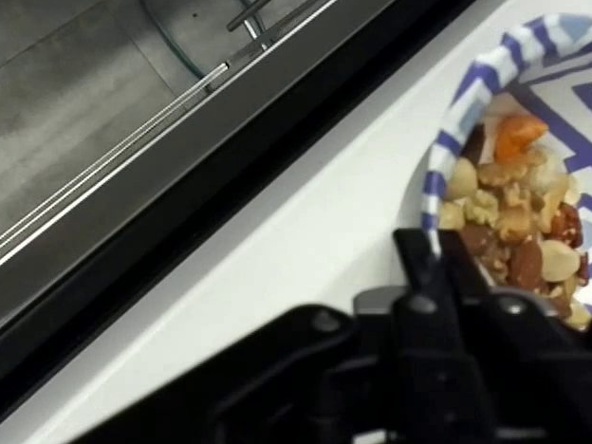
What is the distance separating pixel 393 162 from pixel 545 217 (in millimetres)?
65

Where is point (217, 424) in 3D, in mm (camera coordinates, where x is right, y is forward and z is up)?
(-11, 96, -28)

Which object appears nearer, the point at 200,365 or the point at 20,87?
the point at 200,365

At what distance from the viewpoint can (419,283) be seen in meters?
0.14

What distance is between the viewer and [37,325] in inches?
9.73

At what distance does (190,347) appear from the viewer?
21.8cm

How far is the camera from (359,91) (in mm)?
306

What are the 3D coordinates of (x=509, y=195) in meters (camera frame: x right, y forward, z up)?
(0.061, 0.200, 0.008)

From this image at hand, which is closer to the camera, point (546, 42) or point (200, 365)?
point (200, 365)

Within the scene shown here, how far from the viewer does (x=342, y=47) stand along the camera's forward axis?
293 millimetres

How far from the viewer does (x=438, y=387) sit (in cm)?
9.7

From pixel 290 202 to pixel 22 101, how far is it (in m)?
0.90

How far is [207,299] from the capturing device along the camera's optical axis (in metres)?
0.22

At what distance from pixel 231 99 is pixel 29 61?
2.805 feet

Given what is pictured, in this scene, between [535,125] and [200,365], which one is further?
[535,125]

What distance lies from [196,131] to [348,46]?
7.6 centimetres

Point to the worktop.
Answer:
(292,249)

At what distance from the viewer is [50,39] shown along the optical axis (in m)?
1.04
